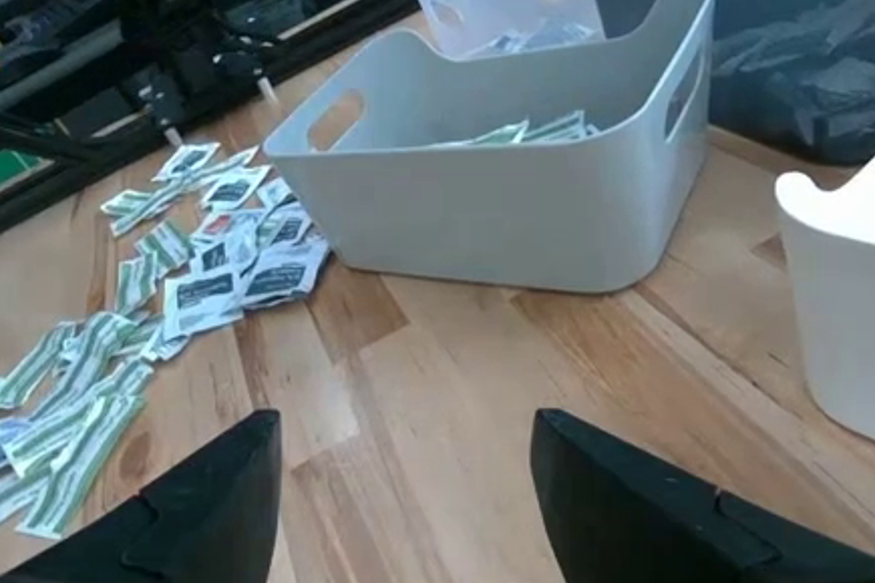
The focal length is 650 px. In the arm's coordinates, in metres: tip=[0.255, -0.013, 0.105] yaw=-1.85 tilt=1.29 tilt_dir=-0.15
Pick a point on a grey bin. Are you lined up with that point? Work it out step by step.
Grey bin: at (839, 53)
Spot straight below the gripper: below the image
Offset right in the image ≈ 0.178 m
Offset up in the image ≈ 0.209 m
Image right, in the arm's axes = (cos(yaw), sin(yaw)) = (cos(-1.85), sin(-1.85)) = (-0.276, -0.961)
Image up, in the arm's axes = (-sin(yaw), cos(yaw)) = (0.961, -0.276)
Move = offset right · image right + offset up · image up = 0.178 · (-0.276, -0.961) + 0.209 · (0.961, -0.276) = (0.152, -0.229) m
New position = tip + move = (0.255, -0.013) + (0.152, -0.229) = (0.407, -0.242) m
Length of the move = √(0.152² + (-0.229)²) = 0.275 m
Lined up (within 0.02 m)? 0.275 ≥ 0.02, so no
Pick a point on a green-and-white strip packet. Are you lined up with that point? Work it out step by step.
Green-and-white strip packet: at (9, 395)
Spot straight below the gripper: below the image
Offset right in the image ≈ -0.302 m
Offset up in the image ≈ 0.225 m
Image right, in the arm's axes = (cos(yaw), sin(yaw)) = (cos(-1.85), sin(-1.85)) = (-0.276, -0.961)
Image up, in the arm's axes = (-sin(yaw), cos(yaw)) = (0.961, -0.276)
Move = offset right · image right + offset up · image up = -0.302 · (-0.276, -0.961) + 0.225 · (0.961, -0.276) = (0.300, 0.228) m
New position = tip + move = (0.255, -0.013) + (0.300, 0.228) = (0.555, 0.215) m
Length of the move = √(0.300² + 0.228²) = 0.377 m
Lined up (within 0.02 m)? 0.377 ≥ 0.02, so no
